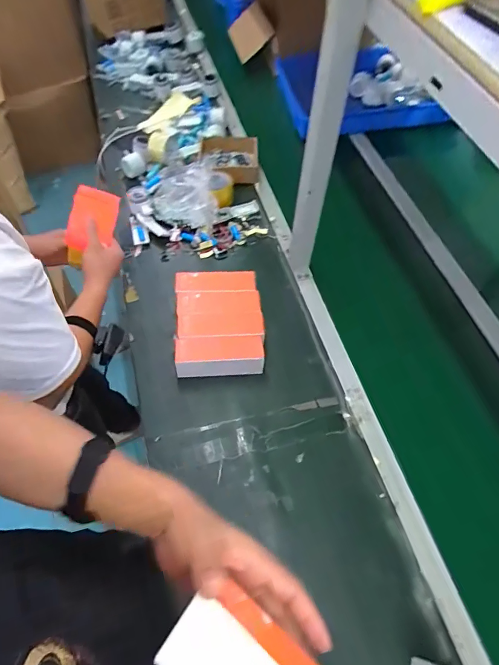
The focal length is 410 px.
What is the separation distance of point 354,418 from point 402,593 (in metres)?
0.298

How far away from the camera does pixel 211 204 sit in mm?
1036

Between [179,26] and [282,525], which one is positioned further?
[179,26]

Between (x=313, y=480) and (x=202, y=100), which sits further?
(x=202, y=100)

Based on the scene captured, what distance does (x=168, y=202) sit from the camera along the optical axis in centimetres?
107.7

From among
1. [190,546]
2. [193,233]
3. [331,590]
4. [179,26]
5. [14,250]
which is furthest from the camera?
[179,26]

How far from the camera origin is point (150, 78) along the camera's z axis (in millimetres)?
1421

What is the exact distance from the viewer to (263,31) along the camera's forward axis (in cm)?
144.8

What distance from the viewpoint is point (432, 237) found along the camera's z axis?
1039 millimetres

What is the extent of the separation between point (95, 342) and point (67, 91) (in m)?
1.785

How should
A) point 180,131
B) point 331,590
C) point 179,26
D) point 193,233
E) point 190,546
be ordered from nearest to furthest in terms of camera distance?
point 190,546, point 331,590, point 193,233, point 180,131, point 179,26

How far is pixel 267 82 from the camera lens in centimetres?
137.3

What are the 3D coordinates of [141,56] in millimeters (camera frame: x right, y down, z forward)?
(-387, -962, 1455)

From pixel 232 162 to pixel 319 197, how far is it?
47.7 centimetres

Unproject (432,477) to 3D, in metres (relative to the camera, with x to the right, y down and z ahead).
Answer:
(0.506, 0.409, 1.155)

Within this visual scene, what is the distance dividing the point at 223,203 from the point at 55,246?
459mm

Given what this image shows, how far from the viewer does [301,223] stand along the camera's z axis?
2.885ft

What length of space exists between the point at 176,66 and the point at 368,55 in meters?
0.646

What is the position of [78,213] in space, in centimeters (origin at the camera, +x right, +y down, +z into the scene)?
(-30.8, -21.1, 71.7)

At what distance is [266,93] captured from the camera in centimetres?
136.6

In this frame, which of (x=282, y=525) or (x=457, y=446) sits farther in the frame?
(x=457, y=446)

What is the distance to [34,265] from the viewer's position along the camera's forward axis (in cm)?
44.6

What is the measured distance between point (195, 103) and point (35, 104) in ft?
3.331
